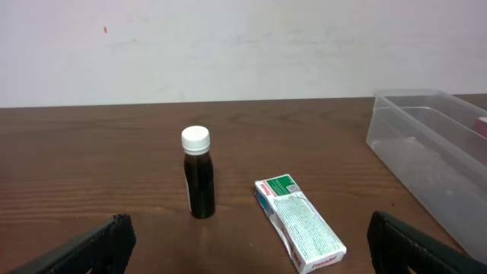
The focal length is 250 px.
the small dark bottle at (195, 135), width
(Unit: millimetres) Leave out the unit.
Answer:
30
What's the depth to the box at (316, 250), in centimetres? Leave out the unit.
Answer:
24.0
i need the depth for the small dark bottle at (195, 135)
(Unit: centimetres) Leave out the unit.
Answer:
25.8
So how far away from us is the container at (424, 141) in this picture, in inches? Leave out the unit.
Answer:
12.4
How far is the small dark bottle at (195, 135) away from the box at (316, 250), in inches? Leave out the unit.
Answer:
6.6
